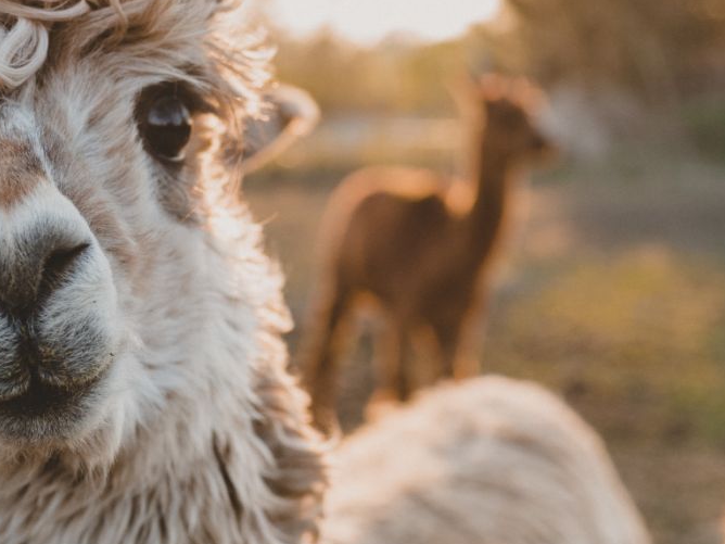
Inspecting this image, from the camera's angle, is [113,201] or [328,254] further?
[328,254]

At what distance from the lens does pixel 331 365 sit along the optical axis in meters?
6.75

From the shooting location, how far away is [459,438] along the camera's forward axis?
123 inches

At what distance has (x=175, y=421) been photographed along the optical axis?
169 cm

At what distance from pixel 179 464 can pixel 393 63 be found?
3348cm

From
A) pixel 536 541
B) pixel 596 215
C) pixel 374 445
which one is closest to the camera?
pixel 536 541

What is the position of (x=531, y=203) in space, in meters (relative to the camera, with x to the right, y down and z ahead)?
(2.78, -1.12, 17.02)

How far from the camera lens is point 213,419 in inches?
68.0

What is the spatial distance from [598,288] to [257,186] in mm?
10628

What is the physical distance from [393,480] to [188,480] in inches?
46.0

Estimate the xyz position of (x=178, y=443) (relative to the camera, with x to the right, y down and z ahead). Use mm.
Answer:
(-273, 263, 1710)

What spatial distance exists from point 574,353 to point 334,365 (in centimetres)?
216

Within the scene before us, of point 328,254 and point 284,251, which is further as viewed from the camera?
point 284,251

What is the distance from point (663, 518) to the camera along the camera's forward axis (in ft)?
16.1

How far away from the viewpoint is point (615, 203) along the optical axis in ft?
54.3

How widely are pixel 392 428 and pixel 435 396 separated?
24 cm

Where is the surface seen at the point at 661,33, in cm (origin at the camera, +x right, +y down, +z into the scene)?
(688, -555, 2326)

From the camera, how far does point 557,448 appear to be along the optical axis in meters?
3.14

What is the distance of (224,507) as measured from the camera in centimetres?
173

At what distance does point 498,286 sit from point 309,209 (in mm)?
6469

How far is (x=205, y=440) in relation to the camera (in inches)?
67.8

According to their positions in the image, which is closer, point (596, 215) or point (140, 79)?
point (140, 79)

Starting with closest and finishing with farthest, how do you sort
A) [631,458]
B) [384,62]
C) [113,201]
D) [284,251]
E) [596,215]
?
[113,201] → [631,458] → [284,251] → [596,215] → [384,62]
